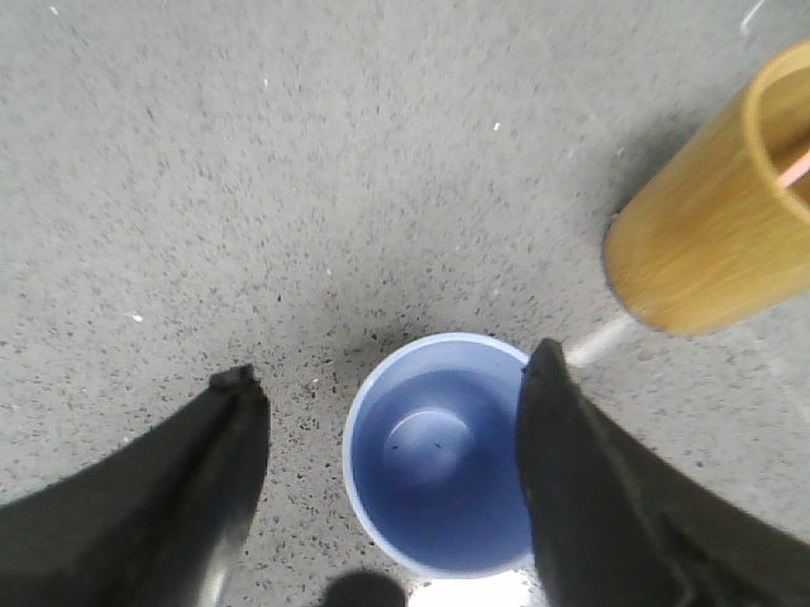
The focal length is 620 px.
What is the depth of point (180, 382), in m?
0.31
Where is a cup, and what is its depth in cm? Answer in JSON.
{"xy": [432, 479], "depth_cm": 29.2}
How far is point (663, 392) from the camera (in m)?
0.32
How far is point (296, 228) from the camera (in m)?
0.34
